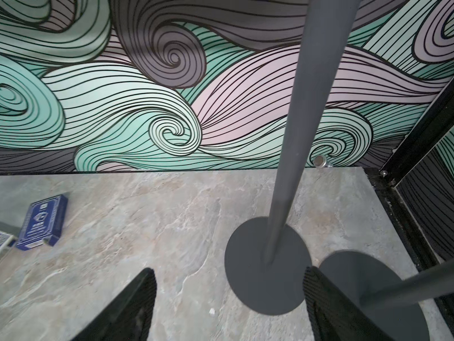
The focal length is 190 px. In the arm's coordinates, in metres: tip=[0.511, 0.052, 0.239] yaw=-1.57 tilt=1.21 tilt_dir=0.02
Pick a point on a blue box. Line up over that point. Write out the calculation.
Blue box: at (43, 222)
Spot straight below the gripper: (232, 330)
Error right in the image ≈ -0.361 m
Error up in the image ≈ 0.148 m
Image right, in the arm's axes = (cos(yaw), sin(yaw)) = (cos(-1.57), sin(-1.57)) = (0.001, -1.000)
Image up, in the arm's axes = (-sin(yaw), cos(yaw)) = (1.000, 0.001)
Move = error right · image right + error up · image up = -0.361 · (0.001, -1.000) + 0.148 · (1.000, 0.001) = (0.148, 0.361) m
New position = tip + move = (0.511, 0.052) + (0.148, 0.361) = (0.659, 0.413) m
Length of the move = √(0.148² + 0.361²) = 0.390 m
Lined up before moving (within 0.02 m)? 0.390 ≥ 0.02, so no
